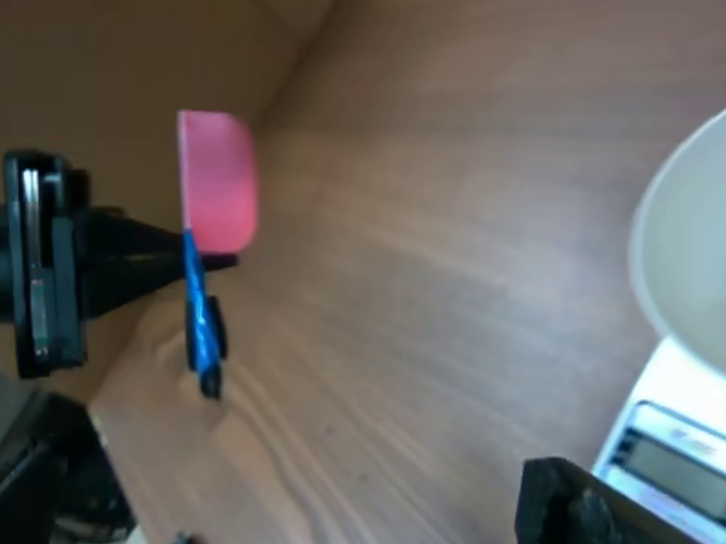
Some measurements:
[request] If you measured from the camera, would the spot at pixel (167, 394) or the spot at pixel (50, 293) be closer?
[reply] The spot at pixel (50, 293), by the look of it.
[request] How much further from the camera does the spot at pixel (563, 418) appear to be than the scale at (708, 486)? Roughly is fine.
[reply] The spot at pixel (563, 418) is farther by 84 mm.
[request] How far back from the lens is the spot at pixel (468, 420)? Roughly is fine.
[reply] The depth is 451 mm.
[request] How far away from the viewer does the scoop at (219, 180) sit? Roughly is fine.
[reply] Around 260 mm.
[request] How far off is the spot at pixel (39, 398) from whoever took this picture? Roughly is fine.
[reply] Looks like 2115 mm.
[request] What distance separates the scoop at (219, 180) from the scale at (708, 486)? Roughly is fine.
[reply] It comes to 288 mm.
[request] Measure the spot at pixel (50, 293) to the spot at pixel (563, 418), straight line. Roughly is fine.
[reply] Around 323 mm, point to point.
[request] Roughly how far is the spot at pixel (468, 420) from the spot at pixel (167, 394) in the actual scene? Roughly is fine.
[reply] approx 443 mm
